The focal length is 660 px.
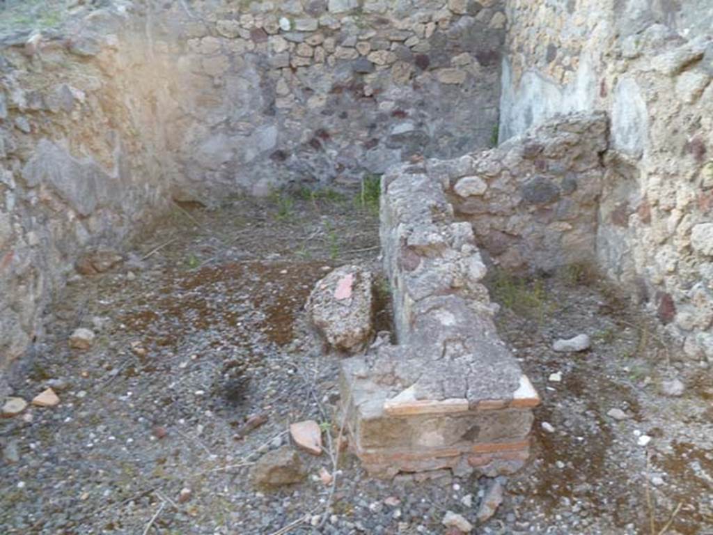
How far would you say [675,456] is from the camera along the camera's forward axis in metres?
2.14

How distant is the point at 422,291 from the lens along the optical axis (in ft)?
7.97

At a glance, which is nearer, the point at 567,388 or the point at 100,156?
the point at 567,388

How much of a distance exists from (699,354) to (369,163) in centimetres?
276

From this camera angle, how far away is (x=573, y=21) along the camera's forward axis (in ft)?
10.9

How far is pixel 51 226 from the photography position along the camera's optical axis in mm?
3109

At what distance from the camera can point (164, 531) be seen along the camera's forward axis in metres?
2.00

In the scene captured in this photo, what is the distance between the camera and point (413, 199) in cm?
293

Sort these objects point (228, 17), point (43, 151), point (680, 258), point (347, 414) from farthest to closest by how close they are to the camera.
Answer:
point (228, 17) > point (43, 151) > point (680, 258) > point (347, 414)

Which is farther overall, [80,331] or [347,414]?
[80,331]

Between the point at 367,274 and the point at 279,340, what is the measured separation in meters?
0.50

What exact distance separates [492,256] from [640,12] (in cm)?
125

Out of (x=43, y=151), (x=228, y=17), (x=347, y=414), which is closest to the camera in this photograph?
(x=347, y=414)

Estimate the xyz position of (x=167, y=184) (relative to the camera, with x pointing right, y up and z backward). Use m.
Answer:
(-1.28, 0.56, -4.48)

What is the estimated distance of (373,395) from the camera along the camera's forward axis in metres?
2.04

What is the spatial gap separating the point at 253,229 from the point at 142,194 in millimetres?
700

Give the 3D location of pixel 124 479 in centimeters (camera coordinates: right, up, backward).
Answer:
(-77, -70, -220)

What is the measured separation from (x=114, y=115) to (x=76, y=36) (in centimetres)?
45

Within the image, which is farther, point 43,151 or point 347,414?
point 43,151

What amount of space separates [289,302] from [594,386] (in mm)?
1457

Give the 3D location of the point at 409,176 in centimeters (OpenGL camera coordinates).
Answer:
(25, 43, -315)

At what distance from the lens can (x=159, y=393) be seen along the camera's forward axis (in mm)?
2623

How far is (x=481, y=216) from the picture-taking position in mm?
3211
